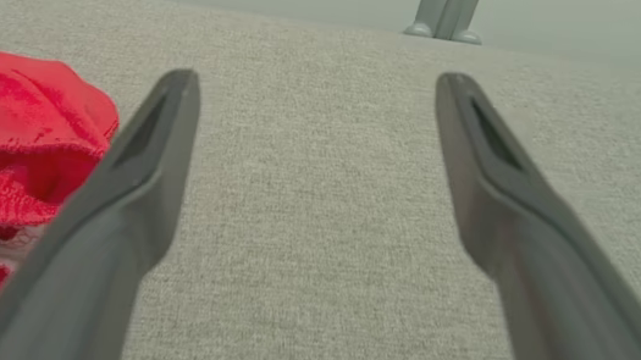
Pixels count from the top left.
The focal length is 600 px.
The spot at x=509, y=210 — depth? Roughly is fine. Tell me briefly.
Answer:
About 8 cm from the camera.
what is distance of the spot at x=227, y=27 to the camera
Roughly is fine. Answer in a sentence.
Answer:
The spot at x=227, y=27 sits about 40 cm away.
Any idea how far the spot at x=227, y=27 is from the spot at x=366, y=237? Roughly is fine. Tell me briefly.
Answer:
Roughly 20 cm.
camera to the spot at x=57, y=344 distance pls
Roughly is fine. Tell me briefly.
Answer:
7 cm.
